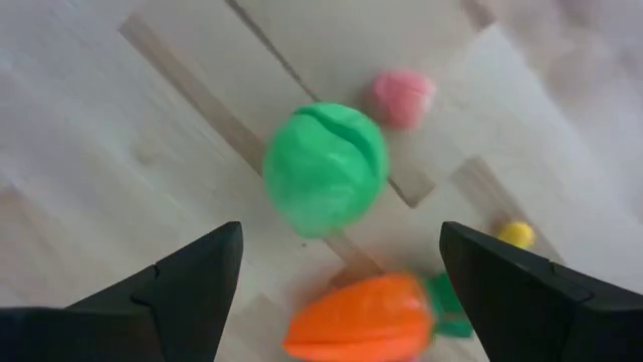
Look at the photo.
Looking at this image, would you say the pink ball seen at (401,98) sits more than 5 cm from the gripper's fingertips in a direct line? Yes or no? yes
Would the orange carrot be close enough for the gripper if its fingertips can move just 2 cm? Yes or no? no
As the frame is displayed, does the orange carrot sit down or up from the green ball seen at (326,167)? down
